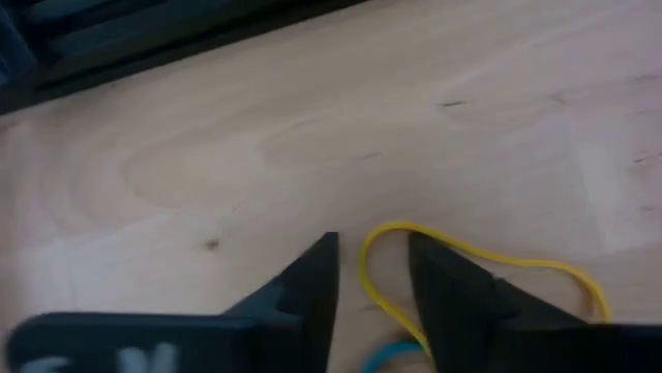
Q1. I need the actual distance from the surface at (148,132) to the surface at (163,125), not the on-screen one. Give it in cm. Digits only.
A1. 0.6

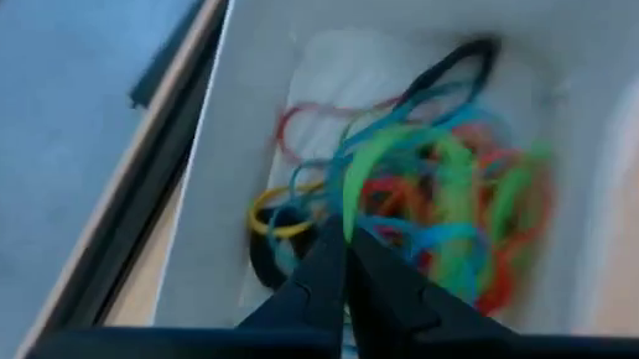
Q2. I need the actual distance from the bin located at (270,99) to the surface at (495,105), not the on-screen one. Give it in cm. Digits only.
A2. 10.6

